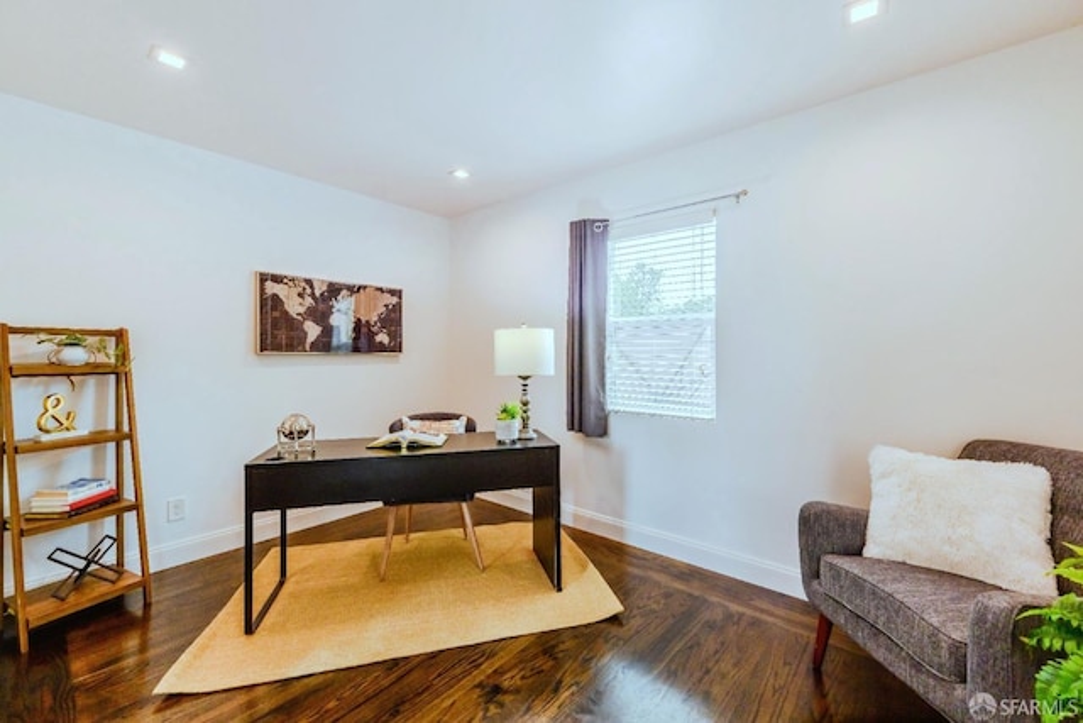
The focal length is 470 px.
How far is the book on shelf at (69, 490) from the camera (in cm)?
217.0
